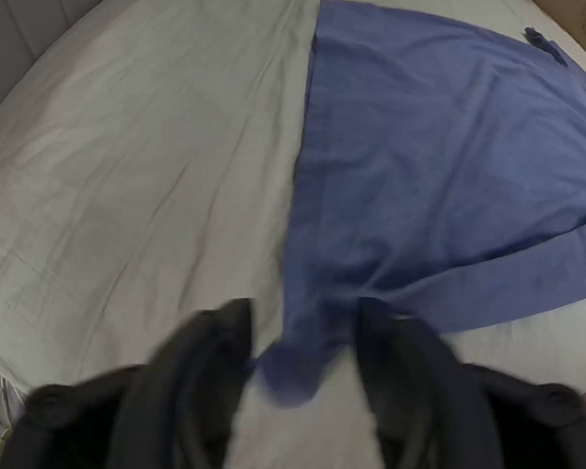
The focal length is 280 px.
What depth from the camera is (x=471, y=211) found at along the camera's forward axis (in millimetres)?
176

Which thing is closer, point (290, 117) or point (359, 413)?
point (359, 413)

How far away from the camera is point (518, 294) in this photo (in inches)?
5.90

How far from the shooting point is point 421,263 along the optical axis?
165 mm

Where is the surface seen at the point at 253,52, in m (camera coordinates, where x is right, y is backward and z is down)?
(-0.047, -0.260, -0.202)

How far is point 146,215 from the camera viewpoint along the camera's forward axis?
18.6 centimetres

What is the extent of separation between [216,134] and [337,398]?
20.9 cm

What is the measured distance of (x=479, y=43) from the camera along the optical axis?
26.4 cm

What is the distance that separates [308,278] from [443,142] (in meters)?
0.160

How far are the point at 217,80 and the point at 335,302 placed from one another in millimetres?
235

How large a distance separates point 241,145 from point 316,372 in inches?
6.69

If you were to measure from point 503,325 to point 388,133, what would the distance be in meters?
0.173

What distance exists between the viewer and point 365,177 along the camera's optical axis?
0.190 meters

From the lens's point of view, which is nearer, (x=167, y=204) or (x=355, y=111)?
(x=167, y=204)

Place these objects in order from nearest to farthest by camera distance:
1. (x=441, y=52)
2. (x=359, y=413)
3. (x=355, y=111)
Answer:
(x=359, y=413)
(x=355, y=111)
(x=441, y=52)

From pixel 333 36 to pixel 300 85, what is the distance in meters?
0.104

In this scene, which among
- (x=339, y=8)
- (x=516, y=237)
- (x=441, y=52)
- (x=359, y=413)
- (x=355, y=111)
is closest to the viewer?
(x=359, y=413)

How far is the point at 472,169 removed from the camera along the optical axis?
7.44 inches

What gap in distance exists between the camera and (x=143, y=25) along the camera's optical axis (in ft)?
1.024

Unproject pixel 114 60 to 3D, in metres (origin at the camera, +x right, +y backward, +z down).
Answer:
(-0.253, -0.276, -0.228)

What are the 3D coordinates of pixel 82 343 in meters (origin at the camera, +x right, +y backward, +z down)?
(-0.145, -0.149, 0.083)

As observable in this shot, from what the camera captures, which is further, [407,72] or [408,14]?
[408,14]

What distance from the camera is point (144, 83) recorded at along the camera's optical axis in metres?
0.247
